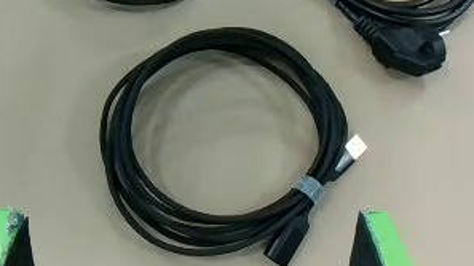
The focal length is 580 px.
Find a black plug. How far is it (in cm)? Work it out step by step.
Position in the image: (414, 50)
Opposite edges: (396, 69), (401, 27)
Size in pixels = √((401 − 396)² + (69 − 27)²) = 42 px
True size ≈ 2.9 cm
Depth = focal length × true size ÷ size in pixels = 580 × 2.9 ÷ 42 = 40.0 cm
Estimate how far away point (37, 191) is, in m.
0.355
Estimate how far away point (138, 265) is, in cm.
33.8
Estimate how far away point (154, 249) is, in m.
0.342
